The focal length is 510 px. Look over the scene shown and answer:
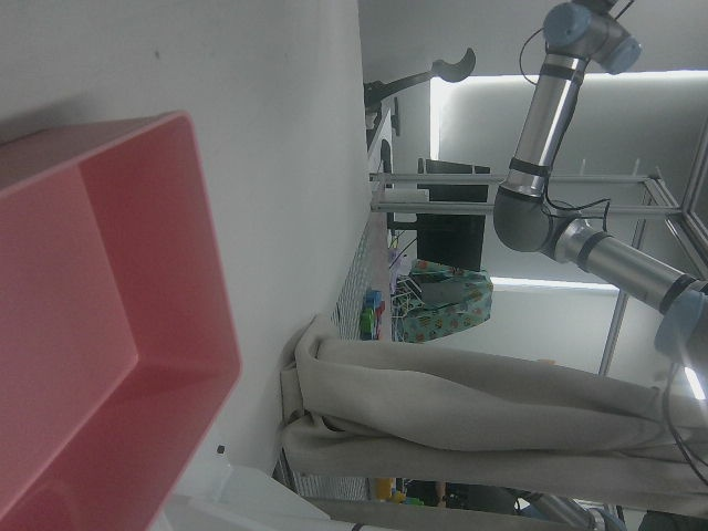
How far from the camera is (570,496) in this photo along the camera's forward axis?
2.705 ft

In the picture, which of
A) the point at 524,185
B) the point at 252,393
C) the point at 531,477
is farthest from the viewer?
the point at 524,185

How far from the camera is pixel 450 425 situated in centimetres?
81.6

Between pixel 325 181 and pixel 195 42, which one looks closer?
pixel 195 42

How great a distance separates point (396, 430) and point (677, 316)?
0.467 meters

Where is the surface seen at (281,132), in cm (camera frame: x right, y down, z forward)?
(-12.3, -21.4, 83.3)

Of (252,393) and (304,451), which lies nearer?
(252,393)

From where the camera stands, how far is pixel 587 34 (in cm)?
93.9

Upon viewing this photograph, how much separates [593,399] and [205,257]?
0.727m

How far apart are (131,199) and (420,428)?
0.596 metres

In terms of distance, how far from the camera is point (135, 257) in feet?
1.393

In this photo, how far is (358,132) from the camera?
1.414 metres

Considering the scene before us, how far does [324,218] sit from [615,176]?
1.148 metres

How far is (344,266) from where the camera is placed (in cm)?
131.3

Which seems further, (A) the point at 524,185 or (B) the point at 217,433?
(A) the point at 524,185

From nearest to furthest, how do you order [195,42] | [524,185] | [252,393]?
[195,42] < [252,393] < [524,185]

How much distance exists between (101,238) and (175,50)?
0.223 meters

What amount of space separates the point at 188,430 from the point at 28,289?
15.7cm

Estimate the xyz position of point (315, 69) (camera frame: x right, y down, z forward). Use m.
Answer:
(-0.080, -0.382, 1.005)

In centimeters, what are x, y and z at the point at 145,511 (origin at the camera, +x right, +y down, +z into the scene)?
(-14.0, 16.5, 34.0)

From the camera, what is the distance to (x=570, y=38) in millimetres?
932

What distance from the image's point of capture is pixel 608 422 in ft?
2.738

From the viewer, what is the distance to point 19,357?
0.349 meters
